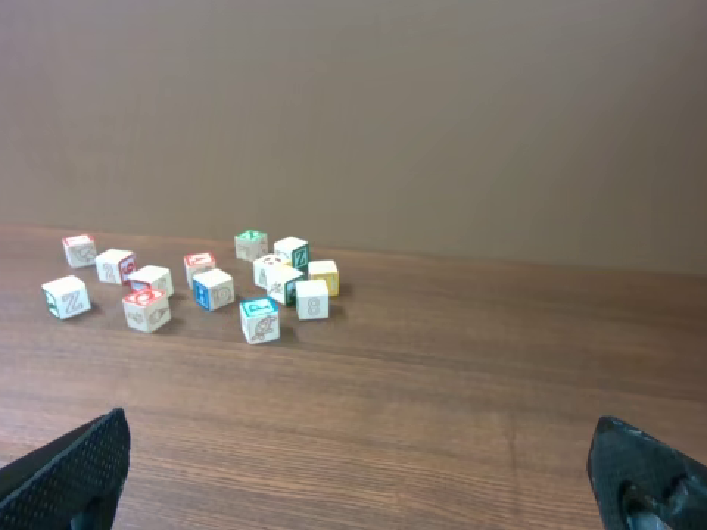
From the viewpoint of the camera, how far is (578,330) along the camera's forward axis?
471mm

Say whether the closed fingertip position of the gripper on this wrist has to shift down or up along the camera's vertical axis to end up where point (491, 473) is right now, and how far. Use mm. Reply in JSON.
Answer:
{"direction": "down", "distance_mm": 102}

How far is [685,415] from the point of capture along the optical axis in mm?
364

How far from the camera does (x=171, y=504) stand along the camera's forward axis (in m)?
0.286

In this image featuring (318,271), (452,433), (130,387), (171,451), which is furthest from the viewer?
(318,271)

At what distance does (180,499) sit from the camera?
0.288m

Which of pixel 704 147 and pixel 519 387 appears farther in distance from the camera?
pixel 704 147

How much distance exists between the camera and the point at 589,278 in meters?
0.575

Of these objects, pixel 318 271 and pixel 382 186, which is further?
pixel 382 186

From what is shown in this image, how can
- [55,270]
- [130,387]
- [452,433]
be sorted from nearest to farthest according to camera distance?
[452,433] < [130,387] < [55,270]

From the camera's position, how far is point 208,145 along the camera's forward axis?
615 mm

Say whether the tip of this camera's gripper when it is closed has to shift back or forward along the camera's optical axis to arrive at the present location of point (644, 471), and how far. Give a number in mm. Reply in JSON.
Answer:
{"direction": "back", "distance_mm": 18}

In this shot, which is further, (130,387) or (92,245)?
(92,245)

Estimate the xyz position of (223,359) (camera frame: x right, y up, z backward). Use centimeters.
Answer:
(-11.2, -8.1, -41.1)

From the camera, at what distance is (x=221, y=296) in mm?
491

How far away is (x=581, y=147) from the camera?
554 mm

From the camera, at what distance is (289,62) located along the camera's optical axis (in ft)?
1.827

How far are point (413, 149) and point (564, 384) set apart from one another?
323mm

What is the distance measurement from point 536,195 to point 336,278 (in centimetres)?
27.6

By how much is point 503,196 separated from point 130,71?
485mm

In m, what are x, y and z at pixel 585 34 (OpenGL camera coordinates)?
(0.249, 0.247, -0.504)

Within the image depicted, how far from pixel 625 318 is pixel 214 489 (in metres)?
0.429

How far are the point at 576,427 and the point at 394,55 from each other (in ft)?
1.385

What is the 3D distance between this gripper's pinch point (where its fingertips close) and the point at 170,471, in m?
0.262

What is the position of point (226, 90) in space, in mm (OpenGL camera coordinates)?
(-155, 213, -581)

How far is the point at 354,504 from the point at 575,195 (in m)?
0.459

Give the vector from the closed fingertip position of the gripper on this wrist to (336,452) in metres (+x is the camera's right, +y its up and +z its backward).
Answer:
(-0.012, -0.093, -0.230)
